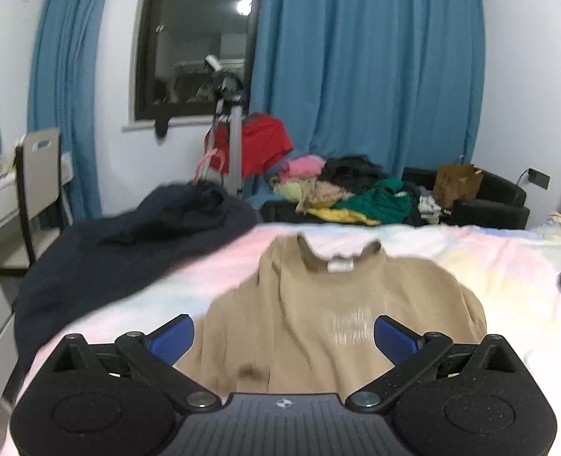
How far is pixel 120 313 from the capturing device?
307 millimetres

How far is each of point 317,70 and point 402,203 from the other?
2.806 feet

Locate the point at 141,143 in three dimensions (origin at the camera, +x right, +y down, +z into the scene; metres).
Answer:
(-0.868, -0.543, 1.536)

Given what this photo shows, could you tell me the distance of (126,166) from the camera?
61.66 inches

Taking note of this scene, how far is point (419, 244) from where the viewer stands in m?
0.530

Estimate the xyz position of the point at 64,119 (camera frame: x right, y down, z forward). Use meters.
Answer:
(-1.349, -0.713, 1.253)

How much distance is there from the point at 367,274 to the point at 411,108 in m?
1.492

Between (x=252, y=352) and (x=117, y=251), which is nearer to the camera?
(x=252, y=352)

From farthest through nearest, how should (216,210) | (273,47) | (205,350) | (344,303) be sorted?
(273,47)
(216,210)
(344,303)
(205,350)

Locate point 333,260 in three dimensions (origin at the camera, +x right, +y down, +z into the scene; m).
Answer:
(0.084, 0.052, 0.435)

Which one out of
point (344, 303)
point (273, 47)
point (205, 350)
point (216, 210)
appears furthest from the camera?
point (273, 47)

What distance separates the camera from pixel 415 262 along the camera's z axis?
0.389m

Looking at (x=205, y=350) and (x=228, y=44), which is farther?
(x=228, y=44)

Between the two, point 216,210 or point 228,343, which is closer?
point 228,343

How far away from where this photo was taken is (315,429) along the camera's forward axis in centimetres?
4.7

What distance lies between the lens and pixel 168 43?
1361 millimetres

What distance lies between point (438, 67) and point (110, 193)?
2.305 metres

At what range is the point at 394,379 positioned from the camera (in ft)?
0.209

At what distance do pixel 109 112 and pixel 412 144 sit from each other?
192.9 cm

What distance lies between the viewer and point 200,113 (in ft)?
5.040

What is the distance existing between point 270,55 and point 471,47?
142.2 cm

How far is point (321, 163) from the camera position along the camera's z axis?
54.81 inches

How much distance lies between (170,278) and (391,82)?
5.312 ft
